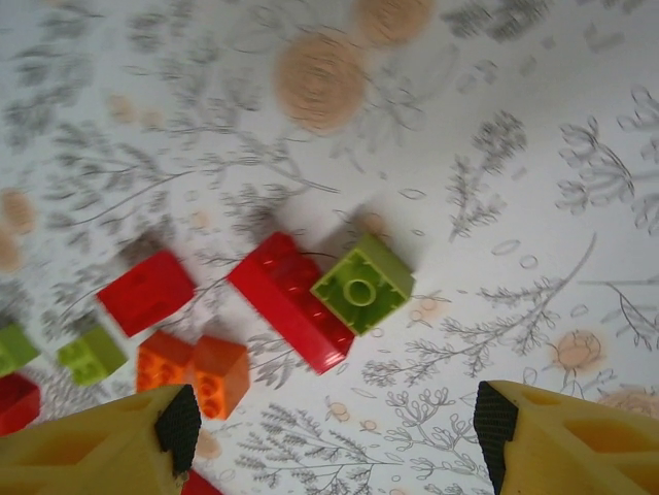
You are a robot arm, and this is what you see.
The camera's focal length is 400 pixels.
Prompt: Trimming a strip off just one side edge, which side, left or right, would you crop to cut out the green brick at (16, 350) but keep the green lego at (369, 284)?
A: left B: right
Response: A

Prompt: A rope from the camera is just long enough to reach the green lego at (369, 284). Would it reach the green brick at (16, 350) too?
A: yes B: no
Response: B

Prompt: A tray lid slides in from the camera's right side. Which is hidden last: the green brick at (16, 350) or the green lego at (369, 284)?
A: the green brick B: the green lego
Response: A

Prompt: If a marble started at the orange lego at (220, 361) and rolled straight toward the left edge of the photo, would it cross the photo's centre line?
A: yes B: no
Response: B

